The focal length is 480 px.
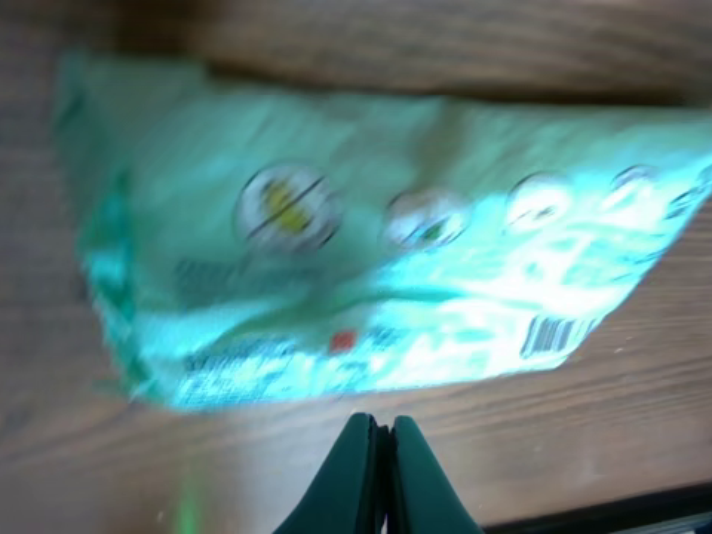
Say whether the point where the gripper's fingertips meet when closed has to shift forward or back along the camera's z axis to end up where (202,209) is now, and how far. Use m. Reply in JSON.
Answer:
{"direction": "back", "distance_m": 0.029}

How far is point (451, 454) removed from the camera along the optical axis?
212 millimetres

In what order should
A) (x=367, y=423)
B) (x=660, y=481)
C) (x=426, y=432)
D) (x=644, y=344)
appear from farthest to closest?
(x=660, y=481), (x=426, y=432), (x=644, y=344), (x=367, y=423)

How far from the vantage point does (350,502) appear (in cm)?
6.1

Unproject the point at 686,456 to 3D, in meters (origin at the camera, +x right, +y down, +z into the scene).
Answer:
(0.203, 0.116, 0.283)

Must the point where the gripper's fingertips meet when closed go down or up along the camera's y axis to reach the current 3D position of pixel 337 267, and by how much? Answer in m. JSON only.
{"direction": "up", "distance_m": 0.034}

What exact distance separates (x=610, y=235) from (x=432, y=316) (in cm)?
3.8

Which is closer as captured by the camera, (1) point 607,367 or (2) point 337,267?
(2) point 337,267

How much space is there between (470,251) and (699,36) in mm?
60

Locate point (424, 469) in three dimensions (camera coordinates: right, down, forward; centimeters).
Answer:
(1.0, 2.9, 6.9)

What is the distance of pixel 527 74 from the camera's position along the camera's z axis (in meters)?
0.09

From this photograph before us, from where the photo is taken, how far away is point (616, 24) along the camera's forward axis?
0.270 ft

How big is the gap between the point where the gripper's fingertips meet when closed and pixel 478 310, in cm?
3.3

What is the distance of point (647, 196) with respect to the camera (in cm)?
8.4

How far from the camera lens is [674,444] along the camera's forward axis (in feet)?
0.86

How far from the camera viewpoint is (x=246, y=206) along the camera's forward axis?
0.07m

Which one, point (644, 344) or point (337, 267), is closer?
point (337, 267)

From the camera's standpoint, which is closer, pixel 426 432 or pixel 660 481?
pixel 426 432

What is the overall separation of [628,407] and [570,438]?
0.03 m

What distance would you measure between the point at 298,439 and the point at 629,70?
0.498 ft

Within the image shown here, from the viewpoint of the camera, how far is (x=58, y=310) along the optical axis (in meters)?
0.11

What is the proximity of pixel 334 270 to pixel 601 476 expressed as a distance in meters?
0.28

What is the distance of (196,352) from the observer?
86 mm

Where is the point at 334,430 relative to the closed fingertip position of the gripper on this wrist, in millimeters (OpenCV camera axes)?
(-12, 26, 80)

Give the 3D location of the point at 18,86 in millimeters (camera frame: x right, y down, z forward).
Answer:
(-51, -27, 75)

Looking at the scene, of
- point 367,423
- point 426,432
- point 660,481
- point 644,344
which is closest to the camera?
point 367,423
